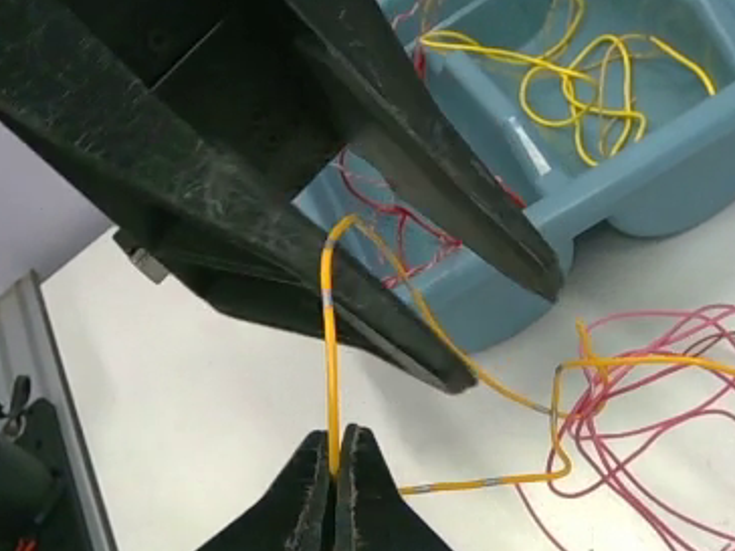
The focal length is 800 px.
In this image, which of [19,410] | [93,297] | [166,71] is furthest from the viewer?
[93,297]

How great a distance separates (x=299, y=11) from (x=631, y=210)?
282 mm

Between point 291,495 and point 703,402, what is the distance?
31.3 cm

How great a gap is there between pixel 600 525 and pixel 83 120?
11.52 inches

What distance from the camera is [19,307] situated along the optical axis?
72.2 cm

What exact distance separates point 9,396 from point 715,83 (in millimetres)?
556

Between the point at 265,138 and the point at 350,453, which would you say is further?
the point at 265,138

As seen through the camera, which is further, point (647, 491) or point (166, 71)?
point (647, 491)

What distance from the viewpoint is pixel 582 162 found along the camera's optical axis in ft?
1.62

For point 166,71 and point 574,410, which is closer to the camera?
point 166,71

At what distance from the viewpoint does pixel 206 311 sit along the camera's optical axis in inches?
23.32

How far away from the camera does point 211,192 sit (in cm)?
15.1

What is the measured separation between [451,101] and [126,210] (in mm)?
383

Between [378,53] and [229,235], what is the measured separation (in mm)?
45

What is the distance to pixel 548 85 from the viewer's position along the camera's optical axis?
1.839 ft

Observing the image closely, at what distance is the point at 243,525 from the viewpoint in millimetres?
93

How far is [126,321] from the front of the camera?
63.1 centimetres

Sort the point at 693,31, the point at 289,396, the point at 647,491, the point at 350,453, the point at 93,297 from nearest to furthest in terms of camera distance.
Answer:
the point at 350,453, the point at 647,491, the point at 693,31, the point at 289,396, the point at 93,297

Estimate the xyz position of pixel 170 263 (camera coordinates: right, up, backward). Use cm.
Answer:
(-4.8, 0.3, -19.5)

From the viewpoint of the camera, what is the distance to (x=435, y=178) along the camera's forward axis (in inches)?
6.30

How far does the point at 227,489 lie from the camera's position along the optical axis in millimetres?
468

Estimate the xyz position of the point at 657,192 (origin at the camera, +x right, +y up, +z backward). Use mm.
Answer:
(140, 40, -389)

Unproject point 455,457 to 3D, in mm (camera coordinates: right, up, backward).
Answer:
(46, -95, -409)
